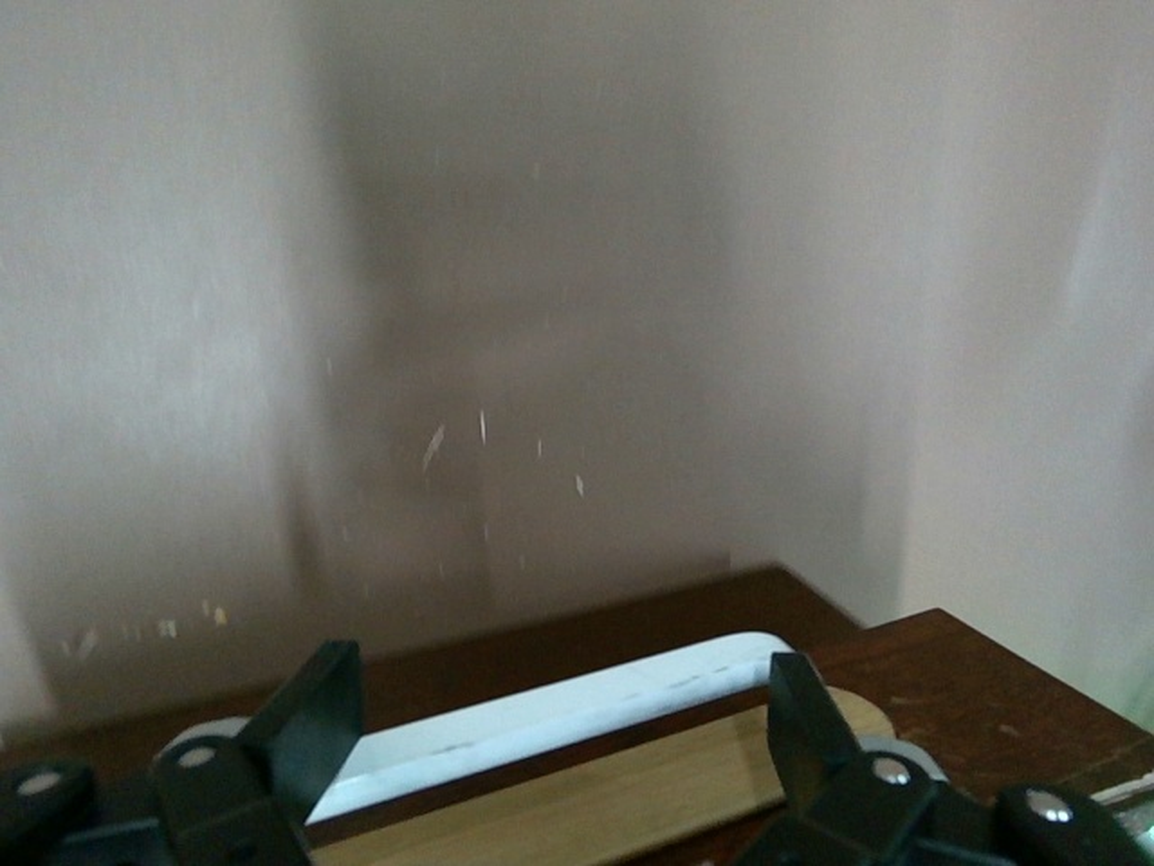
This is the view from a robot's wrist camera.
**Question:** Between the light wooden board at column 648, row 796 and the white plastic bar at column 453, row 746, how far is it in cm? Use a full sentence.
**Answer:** A string stretched from the white plastic bar at column 453, row 746 to the light wooden board at column 648, row 796 would measure 5.3 cm.

